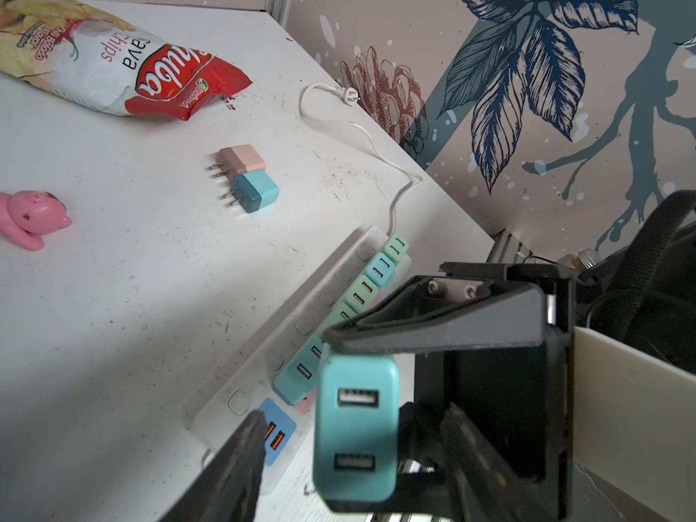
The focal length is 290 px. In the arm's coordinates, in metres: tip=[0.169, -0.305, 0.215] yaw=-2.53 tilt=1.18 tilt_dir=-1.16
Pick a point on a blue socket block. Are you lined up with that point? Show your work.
Blue socket block: pixel (356, 417)
Going straight down, the gripper lands at: (351, 424)
Error right in the image ~ -0.003 m
Error up in the image ~ 0.000 m
Image right, in the arm's axes = (cos(yaw), sin(yaw)) = (cos(-2.53), sin(-2.53)) = (-0.819, -0.574)
Image up, in the arm's axes = (-sin(yaw), cos(yaw)) = (0.574, -0.819)
Move = error right * image right + error up * image up = -0.003 * (-0.819, -0.574) + 0.000 * (0.574, -0.819) = (0.002, 0.002) m
Goal = tip + move = (0.169, -0.305) + (0.002, 0.002) = (0.171, -0.303) m
Length of the move = sqrt(0.002**2 + 0.002**2) = 0.003 m
Lined up (within 0.02 m)? 0.003 < 0.02, so yes
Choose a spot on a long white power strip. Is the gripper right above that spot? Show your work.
Long white power strip: pixel (243, 394)
Going straight down, the gripper lands at: (351, 424)
Error right in the image ~ -0.012 m
Error up in the image ~ 0.047 m
Image right, in the arm's axes = (cos(yaw), sin(yaw)) = (cos(-2.53), sin(-2.53)) = (-0.819, -0.574)
Image up, in the arm's axes = (-sin(yaw), cos(yaw)) = (0.574, -0.819)
Move = error right * image right + error up * image up = -0.012 * (-0.819, -0.574) + 0.047 * (0.574, -0.819) = (0.037, -0.032) m
Goal = tip + move = (0.169, -0.305) + (0.037, -0.032) = (0.206, -0.337) m
Length of the move = sqrt(0.037**2 + (-0.032)**2) = 0.049 m
Lined up (within 0.02 m)? 0.049 >= 0.02, so no
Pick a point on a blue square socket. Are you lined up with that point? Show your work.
Blue square socket: pixel (255, 191)
Going straight down, the gripper lands at: (351, 424)
Error right in the image ~ -0.046 m
Error up in the image ~ 0.260 m
Image right, in the arm's axes = (cos(yaw), sin(yaw)) = (cos(-2.53), sin(-2.53)) = (-0.819, -0.574)
Image up, in the arm's axes = (-sin(yaw), cos(yaw)) = (0.574, -0.819)
Move = error right * image right + error up * image up = -0.046 * (-0.819, -0.574) + 0.260 * (0.574, -0.819) = (0.187, -0.187) m
Goal = tip + move = (0.169, -0.305) + (0.187, -0.187) = (0.356, -0.492) m
Length of the move = sqrt(0.187**2 + (-0.187)**2) = 0.264 m
Lined up (within 0.02 m)? 0.264 >= 0.02, so no
